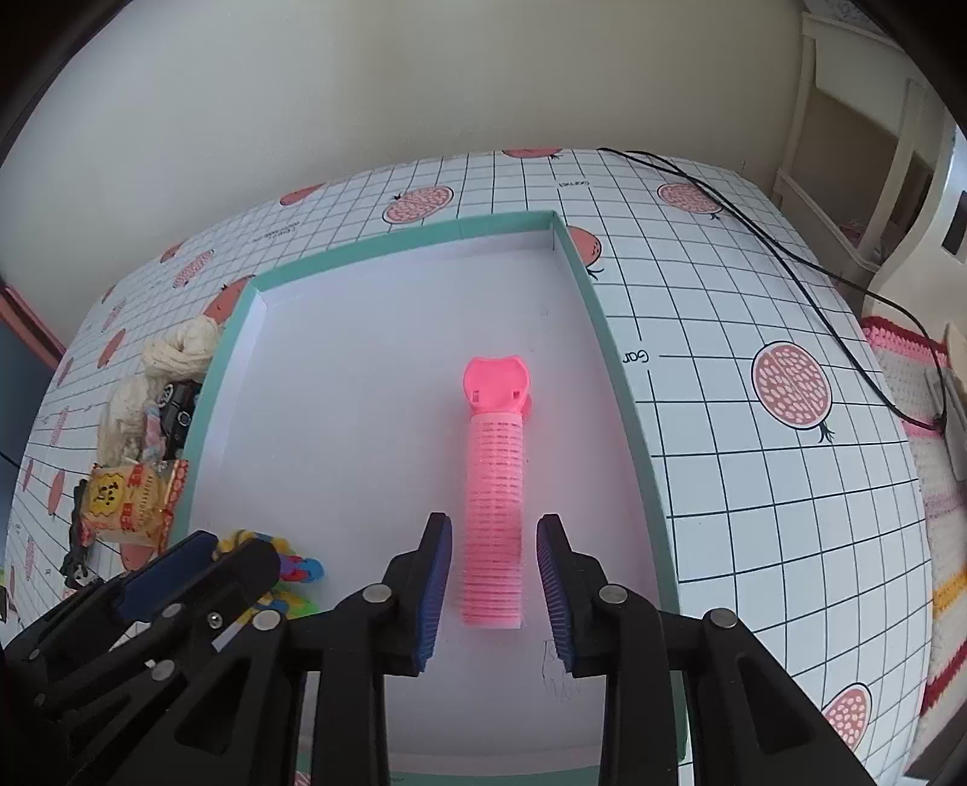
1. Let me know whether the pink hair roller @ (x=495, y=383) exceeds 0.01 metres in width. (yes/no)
yes
